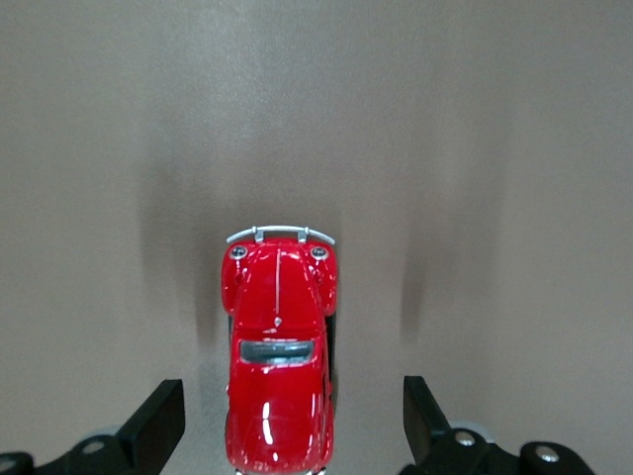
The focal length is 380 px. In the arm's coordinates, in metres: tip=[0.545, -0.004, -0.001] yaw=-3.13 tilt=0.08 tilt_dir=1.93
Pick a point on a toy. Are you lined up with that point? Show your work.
Toy: pixel (278, 277)
Spot straight below the gripper: (295, 386)
Gap right in the image ≈ -0.003 m
Gap up in the image ≈ 0.053 m
Image right, in the arm's axes = (cos(yaw), sin(yaw)) = (cos(-3.13), sin(-3.13)) = (-1.000, -0.012)
Image up, in the arm's axes = (-sin(yaw), cos(yaw)) = (0.012, -1.000)
Move = gap right * image right + gap up * image up = -0.003 * (-1.000, -0.012) + 0.053 * (0.012, -1.000) = (0.004, -0.053) m
Goal = tip + move = (0.545, -0.004) + (0.004, -0.053) = (0.549, -0.057) m
Length of the move = sqrt(0.004^2 + (-0.053)^2) = 0.053 m
Lined up (within 0.02 m)? 0.053 >= 0.02, so no
